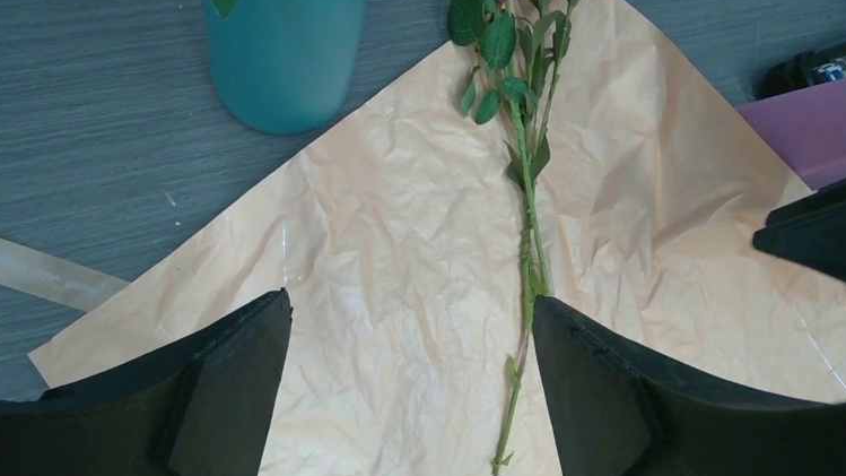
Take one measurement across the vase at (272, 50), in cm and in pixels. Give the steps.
True size ≈ 9.1 cm
Edge pixels: (209, 50), (357, 50)
Apparent size = 357 - 209 = 148 px
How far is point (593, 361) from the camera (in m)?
0.096
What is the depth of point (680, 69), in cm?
41.8
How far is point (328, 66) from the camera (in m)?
0.292
